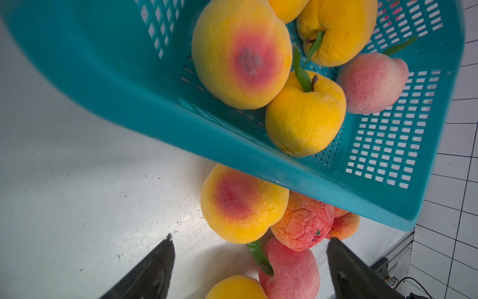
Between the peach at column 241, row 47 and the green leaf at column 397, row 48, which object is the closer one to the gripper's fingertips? peach
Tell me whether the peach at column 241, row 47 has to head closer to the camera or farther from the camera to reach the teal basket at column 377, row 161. farther
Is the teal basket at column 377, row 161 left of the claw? nope
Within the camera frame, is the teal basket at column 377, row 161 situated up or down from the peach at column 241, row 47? down
